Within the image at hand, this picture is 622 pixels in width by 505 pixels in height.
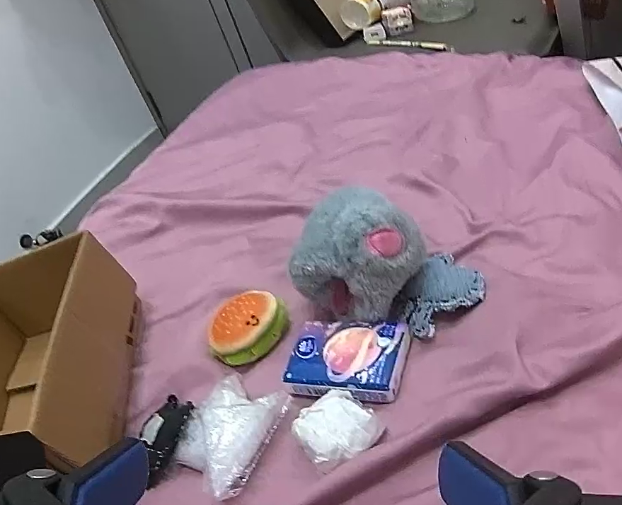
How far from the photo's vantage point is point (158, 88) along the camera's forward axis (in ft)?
5.482

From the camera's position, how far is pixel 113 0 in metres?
1.453

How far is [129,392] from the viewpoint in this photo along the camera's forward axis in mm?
381

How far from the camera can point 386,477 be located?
0.259 meters

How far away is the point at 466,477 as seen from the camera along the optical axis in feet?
0.359

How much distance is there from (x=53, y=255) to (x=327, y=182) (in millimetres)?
255

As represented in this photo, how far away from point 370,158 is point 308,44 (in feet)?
1.516

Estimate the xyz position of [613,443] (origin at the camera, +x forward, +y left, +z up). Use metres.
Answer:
(0.235, -0.164, -0.096)

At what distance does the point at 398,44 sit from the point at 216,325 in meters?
0.595

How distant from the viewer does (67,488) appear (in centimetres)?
8.6

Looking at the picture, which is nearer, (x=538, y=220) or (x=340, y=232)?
(x=340, y=232)

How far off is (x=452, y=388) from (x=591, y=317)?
96 mm

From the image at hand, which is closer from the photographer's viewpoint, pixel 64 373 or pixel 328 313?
pixel 64 373

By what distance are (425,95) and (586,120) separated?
0.616ft

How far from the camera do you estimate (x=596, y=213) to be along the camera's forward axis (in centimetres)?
35.3

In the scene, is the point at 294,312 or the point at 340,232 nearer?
the point at 340,232

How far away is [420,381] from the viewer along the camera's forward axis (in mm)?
297

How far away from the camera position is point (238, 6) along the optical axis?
1299 millimetres

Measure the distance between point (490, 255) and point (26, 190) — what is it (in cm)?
143.7

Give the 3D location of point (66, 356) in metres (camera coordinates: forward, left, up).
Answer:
(0.317, 0.161, -0.065)

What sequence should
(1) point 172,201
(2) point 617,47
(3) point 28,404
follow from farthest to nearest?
(2) point 617,47
(1) point 172,201
(3) point 28,404

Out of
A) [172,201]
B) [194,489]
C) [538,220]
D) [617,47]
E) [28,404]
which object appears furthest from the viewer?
[617,47]

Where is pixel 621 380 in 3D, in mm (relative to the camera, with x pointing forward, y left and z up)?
(259, -179, -67)
